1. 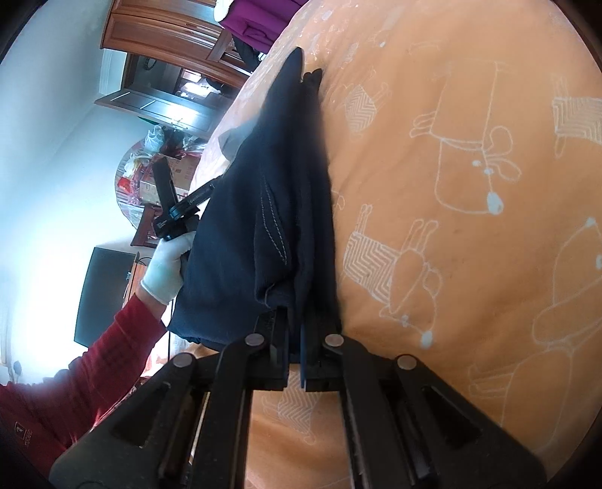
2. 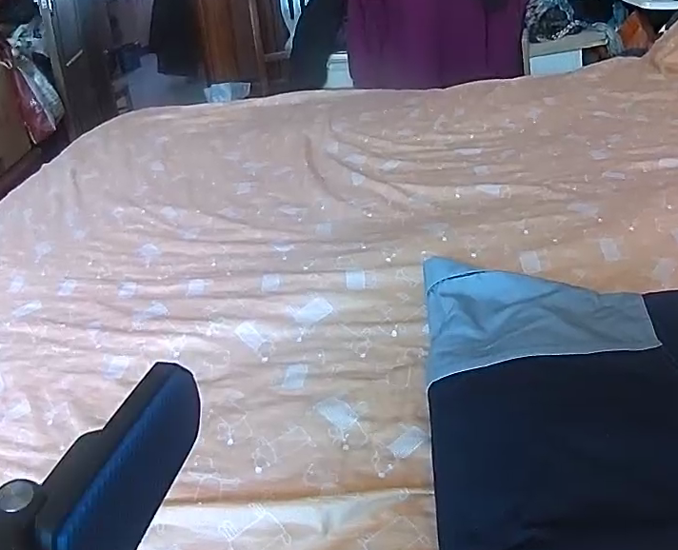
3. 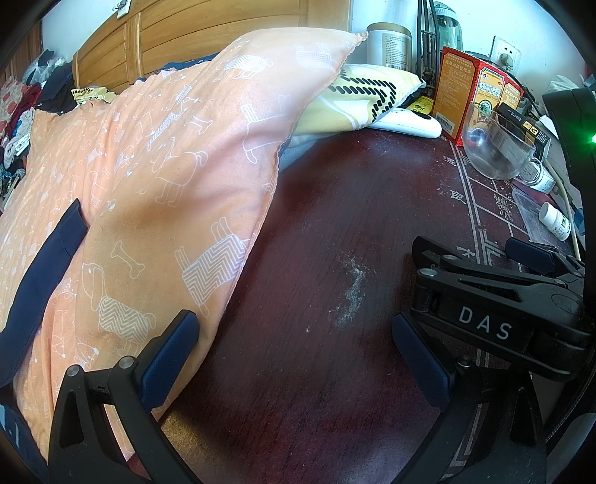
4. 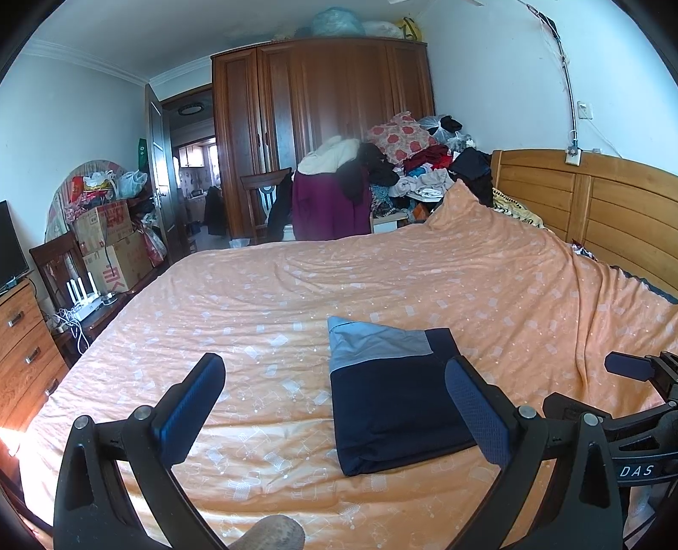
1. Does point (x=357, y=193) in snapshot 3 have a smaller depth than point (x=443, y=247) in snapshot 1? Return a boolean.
false
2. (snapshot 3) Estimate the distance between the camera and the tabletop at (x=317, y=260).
5.7 inches
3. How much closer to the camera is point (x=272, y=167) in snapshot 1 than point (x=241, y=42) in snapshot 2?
89.9 inches
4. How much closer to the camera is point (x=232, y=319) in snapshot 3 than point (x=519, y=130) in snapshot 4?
40.8 inches
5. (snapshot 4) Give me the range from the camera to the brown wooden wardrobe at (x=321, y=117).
85.8 inches
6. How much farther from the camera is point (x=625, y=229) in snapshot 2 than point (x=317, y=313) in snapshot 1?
21.2 inches
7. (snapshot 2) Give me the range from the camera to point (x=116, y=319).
23.7 inches
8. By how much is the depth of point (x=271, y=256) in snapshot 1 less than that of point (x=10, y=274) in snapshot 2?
22.7 inches
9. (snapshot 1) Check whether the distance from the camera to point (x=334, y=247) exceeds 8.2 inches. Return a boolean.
false
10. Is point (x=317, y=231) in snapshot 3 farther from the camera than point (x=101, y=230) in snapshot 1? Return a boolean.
false
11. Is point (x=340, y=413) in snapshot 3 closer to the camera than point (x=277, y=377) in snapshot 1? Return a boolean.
false
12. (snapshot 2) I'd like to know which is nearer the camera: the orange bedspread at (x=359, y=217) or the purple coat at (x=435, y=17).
the orange bedspread
